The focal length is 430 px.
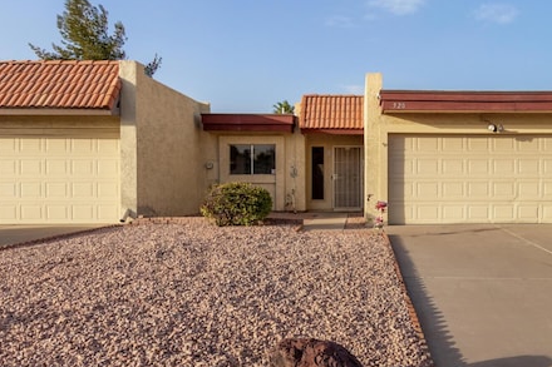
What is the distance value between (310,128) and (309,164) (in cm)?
156

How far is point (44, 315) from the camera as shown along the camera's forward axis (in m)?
4.38

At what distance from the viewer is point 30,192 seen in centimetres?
1198

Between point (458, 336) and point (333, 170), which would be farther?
point (333, 170)

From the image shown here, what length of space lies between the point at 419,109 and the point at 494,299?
6.41m

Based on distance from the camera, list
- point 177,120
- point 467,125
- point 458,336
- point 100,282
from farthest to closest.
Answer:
point 177,120 → point 467,125 → point 100,282 → point 458,336

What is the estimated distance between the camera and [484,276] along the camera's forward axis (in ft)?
20.9

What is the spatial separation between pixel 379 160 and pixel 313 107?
16.3ft

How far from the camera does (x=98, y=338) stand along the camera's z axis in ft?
12.6

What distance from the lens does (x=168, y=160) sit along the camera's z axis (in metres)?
13.2

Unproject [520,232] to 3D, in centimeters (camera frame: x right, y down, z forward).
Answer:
(567, 114, 1012)

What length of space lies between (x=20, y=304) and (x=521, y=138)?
38.3 ft

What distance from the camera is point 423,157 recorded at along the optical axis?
11572 mm

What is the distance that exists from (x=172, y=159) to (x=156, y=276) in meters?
8.13

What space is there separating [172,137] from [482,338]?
36.2 ft

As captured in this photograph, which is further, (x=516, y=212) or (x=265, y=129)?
(x=265, y=129)

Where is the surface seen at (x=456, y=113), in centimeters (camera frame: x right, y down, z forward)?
(467, -182, 1128)

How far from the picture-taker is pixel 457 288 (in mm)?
5803

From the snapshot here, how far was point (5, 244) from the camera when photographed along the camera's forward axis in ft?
27.7

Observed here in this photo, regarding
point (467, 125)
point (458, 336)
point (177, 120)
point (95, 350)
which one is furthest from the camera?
point (177, 120)

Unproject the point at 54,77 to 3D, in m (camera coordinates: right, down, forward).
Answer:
(-6.11, -2.94, 11.94)

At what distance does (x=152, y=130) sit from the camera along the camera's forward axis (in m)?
12.3

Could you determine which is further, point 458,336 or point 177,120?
point 177,120
